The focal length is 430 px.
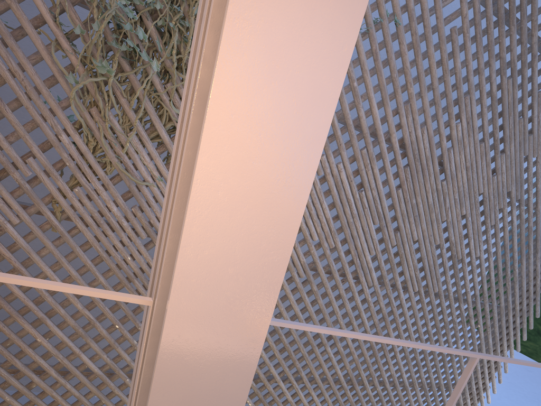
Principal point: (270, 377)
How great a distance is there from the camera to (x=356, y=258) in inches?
103

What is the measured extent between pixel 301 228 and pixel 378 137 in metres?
0.62

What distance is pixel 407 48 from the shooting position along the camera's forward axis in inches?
84.4

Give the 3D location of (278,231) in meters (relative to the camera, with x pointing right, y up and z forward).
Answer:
(0.01, 0.19, 0.57)

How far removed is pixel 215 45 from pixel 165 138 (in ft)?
5.03

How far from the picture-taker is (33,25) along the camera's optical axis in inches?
61.0

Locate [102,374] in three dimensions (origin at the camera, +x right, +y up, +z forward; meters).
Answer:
(-0.87, 0.02, 2.26)

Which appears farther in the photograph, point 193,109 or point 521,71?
point 521,71

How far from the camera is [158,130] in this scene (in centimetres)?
184

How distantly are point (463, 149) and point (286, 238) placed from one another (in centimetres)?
259

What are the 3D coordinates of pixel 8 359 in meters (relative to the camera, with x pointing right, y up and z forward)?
(-1.21, 0.09, 2.02)

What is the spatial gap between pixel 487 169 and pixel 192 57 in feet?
9.19

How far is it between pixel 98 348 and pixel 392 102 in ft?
10.1

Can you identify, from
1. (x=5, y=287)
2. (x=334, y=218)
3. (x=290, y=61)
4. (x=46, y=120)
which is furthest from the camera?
(x=5, y=287)

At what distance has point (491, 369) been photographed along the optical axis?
3.94 m

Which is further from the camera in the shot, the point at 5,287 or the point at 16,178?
the point at 5,287

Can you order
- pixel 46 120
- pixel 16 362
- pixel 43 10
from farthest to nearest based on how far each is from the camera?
1. pixel 16 362
2. pixel 46 120
3. pixel 43 10

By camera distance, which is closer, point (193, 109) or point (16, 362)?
point (193, 109)

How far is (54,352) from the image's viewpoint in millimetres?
2091

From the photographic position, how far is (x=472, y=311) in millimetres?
3383

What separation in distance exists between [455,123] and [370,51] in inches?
27.1

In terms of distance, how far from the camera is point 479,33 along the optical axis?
227 centimetres

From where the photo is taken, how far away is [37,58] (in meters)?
1.60
